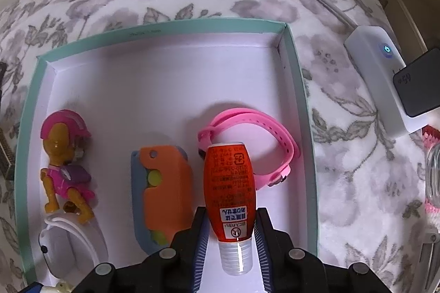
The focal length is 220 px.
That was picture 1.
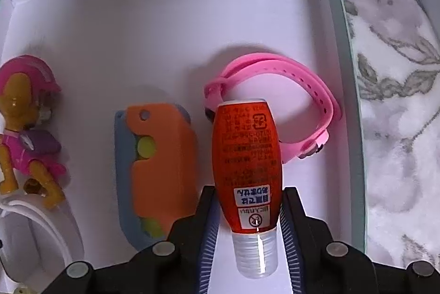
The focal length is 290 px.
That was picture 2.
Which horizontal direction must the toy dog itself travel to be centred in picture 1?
right

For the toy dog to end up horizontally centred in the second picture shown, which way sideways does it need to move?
right

